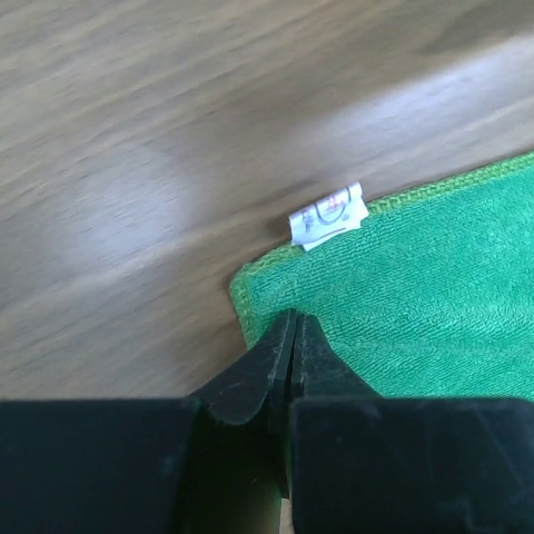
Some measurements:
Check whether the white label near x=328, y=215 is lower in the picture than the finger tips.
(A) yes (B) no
B

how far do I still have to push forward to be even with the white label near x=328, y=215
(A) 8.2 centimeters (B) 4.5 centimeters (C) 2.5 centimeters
C

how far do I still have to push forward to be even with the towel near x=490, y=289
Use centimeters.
1.6 centimeters

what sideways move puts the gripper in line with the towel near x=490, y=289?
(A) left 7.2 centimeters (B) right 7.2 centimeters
B

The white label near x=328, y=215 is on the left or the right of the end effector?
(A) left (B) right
B

